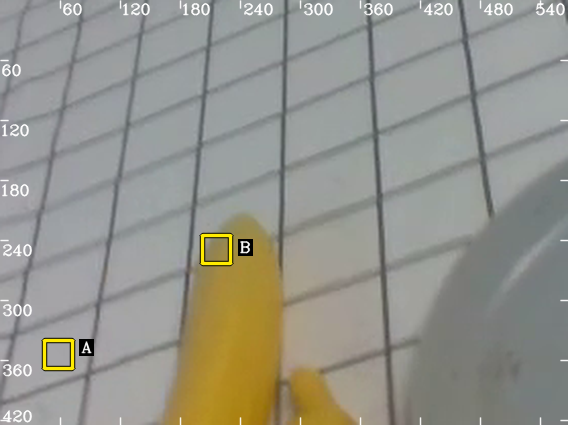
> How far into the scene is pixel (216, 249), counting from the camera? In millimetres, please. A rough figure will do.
509 millimetres
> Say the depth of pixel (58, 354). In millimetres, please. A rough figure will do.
561 millimetres
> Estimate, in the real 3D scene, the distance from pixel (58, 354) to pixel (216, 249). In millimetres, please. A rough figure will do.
102 millimetres
